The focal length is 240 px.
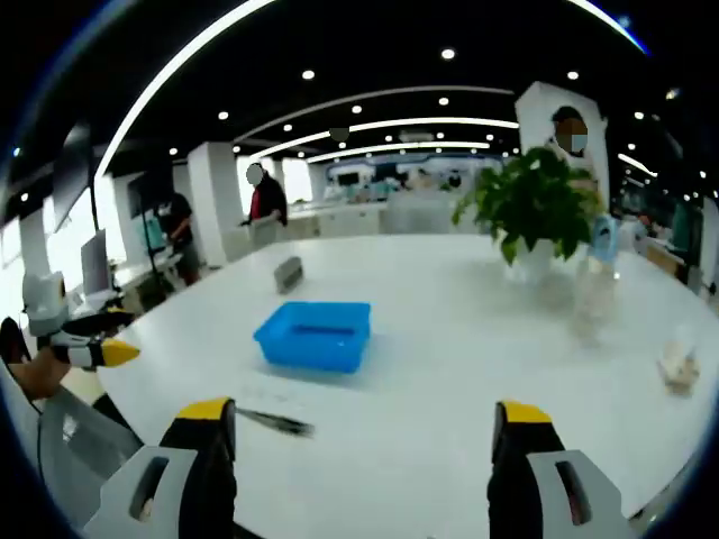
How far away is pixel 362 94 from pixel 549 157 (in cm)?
367.8

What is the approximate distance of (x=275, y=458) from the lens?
0.200 m

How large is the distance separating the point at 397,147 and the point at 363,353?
534.6 cm

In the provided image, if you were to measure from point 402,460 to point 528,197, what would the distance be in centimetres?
50.1

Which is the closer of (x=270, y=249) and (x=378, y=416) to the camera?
(x=378, y=416)

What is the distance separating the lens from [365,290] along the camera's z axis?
588mm

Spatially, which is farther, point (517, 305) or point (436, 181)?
point (436, 181)

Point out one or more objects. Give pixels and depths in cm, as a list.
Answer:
- container (316, 335): 42.0 cm
- tweezers (272, 421): 25.0 cm

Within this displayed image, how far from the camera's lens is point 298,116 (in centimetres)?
341.1

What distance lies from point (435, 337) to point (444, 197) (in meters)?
1.588

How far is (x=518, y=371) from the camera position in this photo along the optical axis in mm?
275

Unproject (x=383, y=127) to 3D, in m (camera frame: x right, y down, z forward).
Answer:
(0.466, -3.573, 4.514)

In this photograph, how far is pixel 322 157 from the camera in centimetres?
490.9

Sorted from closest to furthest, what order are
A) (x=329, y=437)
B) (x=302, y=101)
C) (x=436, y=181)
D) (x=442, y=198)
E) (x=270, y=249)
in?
(x=329, y=437), (x=270, y=249), (x=442, y=198), (x=302, y=101), (x=436, y=181)

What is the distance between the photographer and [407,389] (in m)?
0.289

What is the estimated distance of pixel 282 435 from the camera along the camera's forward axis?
0.759 feet

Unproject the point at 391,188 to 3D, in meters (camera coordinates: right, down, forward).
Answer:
(0.631, -2.160, 4.942)

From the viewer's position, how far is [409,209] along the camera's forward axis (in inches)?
66.17
